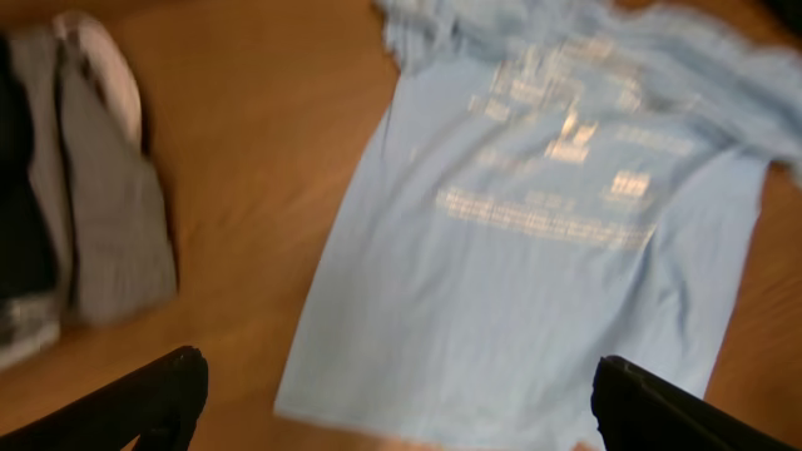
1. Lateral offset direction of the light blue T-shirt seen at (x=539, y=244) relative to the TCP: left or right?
right
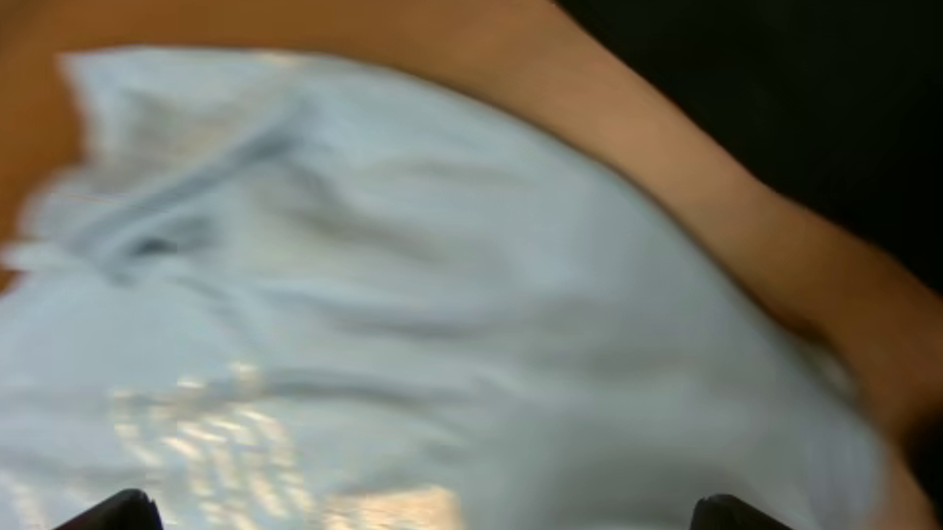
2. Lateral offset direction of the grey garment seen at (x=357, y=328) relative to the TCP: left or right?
left
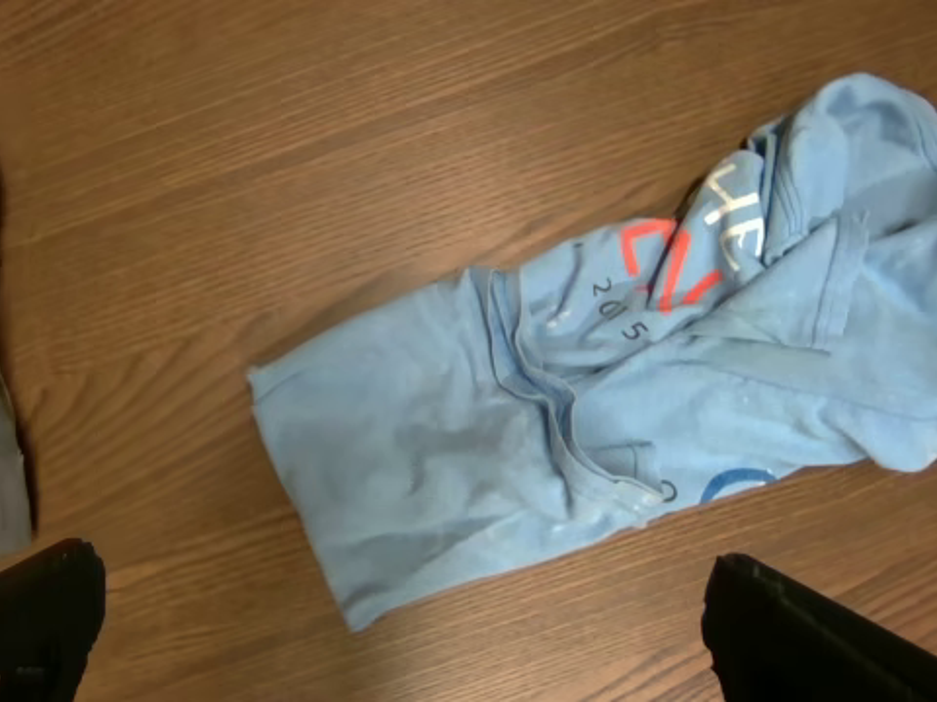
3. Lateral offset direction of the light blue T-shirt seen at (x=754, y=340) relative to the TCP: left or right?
right
